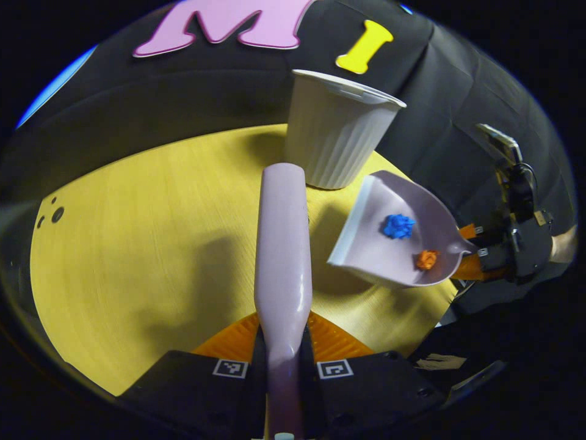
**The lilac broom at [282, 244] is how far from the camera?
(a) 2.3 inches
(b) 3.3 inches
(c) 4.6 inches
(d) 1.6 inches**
c

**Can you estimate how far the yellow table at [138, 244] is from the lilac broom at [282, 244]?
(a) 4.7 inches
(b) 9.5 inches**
b

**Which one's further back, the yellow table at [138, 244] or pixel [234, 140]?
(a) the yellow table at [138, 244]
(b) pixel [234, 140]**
b

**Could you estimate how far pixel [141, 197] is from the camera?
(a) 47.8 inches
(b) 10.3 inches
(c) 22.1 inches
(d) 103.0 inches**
b

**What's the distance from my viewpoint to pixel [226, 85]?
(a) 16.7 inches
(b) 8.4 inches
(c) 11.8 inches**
c

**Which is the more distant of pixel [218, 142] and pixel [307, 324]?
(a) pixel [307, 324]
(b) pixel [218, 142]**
b

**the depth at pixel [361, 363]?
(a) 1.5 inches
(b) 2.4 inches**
b

